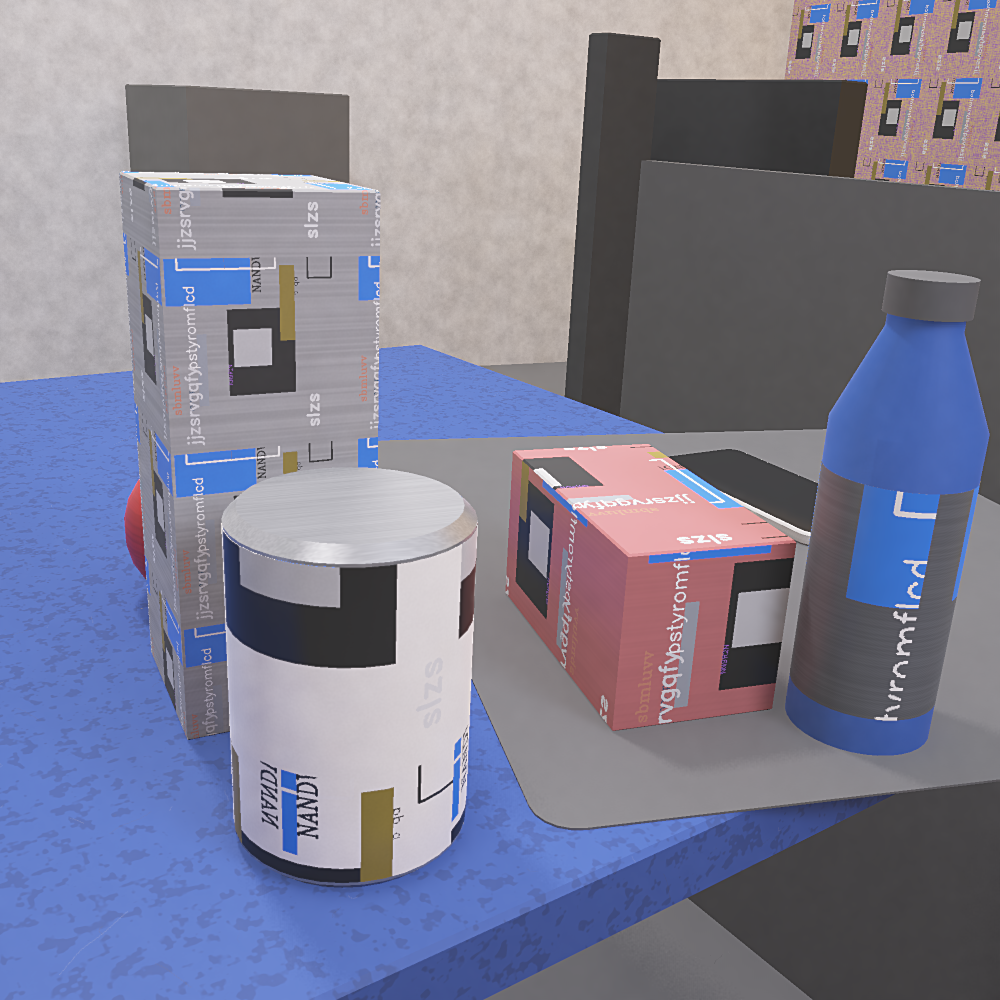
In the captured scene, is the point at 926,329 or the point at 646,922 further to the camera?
the point at 646,922

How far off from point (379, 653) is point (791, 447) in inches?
21.96

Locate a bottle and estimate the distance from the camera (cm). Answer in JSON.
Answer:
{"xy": [891, 525], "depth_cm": 37.6}

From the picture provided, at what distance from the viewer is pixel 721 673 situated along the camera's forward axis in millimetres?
418

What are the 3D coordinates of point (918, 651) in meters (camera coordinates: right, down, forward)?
(0.150, 0.054, 0.391)

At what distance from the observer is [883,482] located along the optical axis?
1.224 ft

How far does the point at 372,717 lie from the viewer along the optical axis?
302 mm

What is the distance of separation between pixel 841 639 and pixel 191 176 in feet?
0.935

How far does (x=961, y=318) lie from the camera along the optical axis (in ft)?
1.195

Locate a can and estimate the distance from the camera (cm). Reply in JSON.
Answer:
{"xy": [349, 671], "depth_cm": 29.5}

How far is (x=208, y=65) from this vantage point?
11.058ft

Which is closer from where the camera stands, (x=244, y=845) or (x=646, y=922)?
(x=244, y=845)

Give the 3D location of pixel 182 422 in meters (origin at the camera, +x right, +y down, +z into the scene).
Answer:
(-0.104, -0.025, 0.356)

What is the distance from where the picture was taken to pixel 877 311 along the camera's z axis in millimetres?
977

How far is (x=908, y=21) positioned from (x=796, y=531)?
11.716ft

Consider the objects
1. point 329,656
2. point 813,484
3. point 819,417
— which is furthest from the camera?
point 819,417

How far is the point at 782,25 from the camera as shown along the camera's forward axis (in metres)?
4.098

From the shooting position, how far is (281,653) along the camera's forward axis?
297 millimetres

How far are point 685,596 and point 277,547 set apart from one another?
0.561 ft
